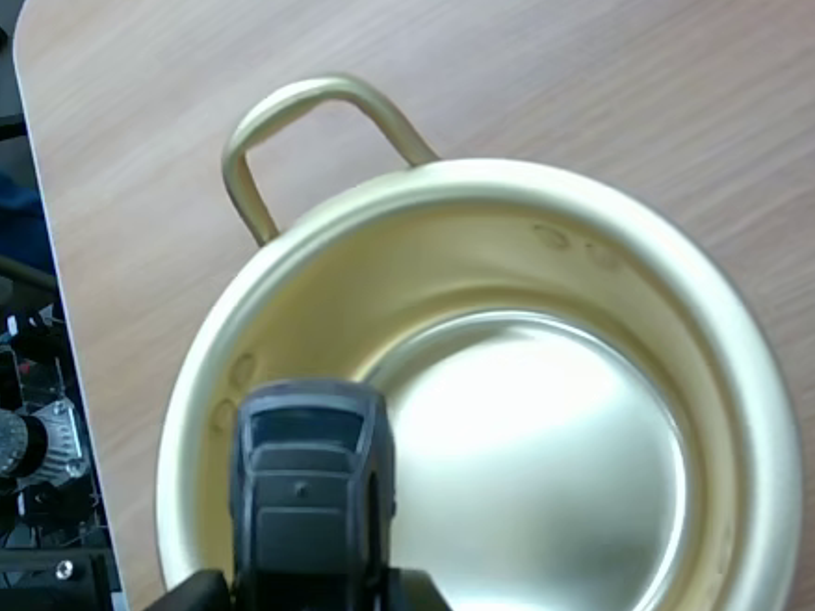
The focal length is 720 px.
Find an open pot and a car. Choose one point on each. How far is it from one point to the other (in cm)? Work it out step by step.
Open pot: pixel (758, 454), depth: about 15.1 cm
Car: pixel (314, 489), depth: about 10.5 cm
Gap in the image plane: about 8.8 cm
Depth gap = 15.1 - 10.5 = 4.6 cm
Total distance = sqrt(gap in the image plane^2 + depth gap^2) = sqrt(8.8^2 + 4.6^2) = 9.9 cm
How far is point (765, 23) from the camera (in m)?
0.233
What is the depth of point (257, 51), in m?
0.319
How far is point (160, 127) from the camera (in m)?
0.335
